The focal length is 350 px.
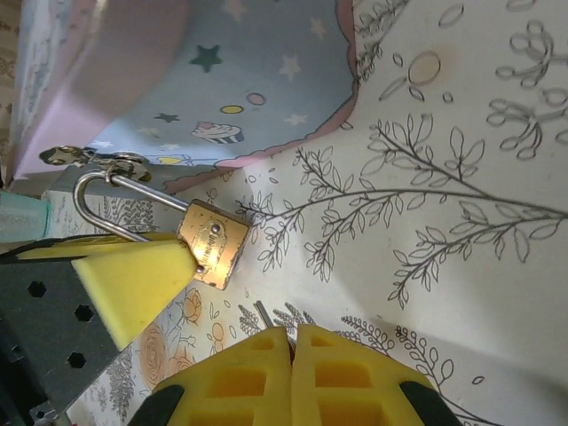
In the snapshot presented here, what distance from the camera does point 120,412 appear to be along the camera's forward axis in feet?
0.766

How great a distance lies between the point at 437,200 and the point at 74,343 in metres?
0.122

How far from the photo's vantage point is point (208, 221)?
0.440 ft

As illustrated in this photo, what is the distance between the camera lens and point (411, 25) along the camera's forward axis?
97 millimetres

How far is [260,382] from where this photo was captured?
0.072 metres

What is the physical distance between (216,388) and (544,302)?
68mm

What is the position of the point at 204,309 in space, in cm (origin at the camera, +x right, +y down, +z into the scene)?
(-3.9, 4.6, 16.5)

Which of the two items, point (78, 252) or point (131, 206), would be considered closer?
point (78, 252)

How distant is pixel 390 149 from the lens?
99mm

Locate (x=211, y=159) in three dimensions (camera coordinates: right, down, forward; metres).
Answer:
(-0.030, -0.021, 0.137)

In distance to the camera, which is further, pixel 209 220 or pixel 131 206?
pixel 131 206

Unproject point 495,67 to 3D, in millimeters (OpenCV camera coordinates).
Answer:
(49, -34, 80)

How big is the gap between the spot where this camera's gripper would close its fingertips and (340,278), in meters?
0.026

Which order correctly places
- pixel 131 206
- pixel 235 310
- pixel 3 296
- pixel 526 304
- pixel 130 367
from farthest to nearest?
pixel 131 206
pixel 130 367
pixel 235 310
pixel 3 296
pixel 526 304

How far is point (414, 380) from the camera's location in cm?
6.4

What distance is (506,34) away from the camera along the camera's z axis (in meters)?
0.079

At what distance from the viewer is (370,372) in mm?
68

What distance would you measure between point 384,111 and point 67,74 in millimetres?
81

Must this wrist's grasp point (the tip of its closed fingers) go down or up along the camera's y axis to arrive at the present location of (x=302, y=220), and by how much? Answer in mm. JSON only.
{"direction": "up", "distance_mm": 33}

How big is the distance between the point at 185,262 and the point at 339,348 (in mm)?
77

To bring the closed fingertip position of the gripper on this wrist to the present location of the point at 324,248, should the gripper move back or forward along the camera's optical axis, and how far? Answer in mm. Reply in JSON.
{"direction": "forward", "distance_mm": 21}

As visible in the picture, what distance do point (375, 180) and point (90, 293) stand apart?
0.322 feet

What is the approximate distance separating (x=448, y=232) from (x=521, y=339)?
1.06 inches

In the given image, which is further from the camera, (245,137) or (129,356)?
(129,356)

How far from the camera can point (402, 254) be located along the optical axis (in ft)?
0.306

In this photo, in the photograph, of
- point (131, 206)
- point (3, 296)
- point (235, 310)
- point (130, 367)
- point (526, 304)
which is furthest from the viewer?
point (131, 206)

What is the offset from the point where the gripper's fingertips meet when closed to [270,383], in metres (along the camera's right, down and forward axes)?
(-0.004, -0.004, -0.029)
